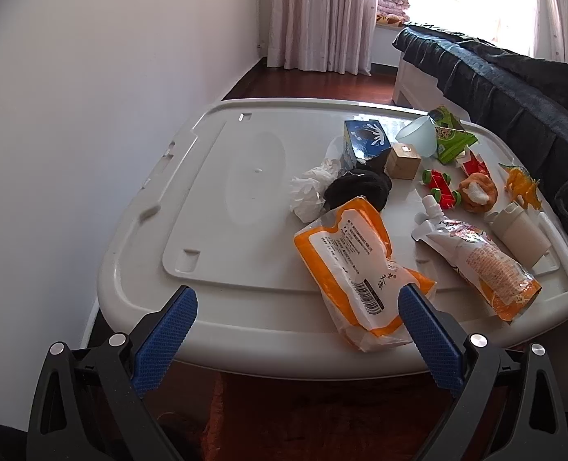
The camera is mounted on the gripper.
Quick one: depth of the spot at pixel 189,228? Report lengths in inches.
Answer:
Maybe 9.8 inches.
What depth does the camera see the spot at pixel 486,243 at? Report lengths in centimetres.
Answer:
Looks like 16.9 centimetres.
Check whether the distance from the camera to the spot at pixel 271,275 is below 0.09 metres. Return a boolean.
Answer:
False
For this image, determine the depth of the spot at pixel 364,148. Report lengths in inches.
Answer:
Roughly 10.2 inches.
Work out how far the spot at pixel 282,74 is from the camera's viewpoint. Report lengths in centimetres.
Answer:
I'd estimate 161.9 centimetres.
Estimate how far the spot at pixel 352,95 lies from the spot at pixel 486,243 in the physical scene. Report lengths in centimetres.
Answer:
147.7 centimetres
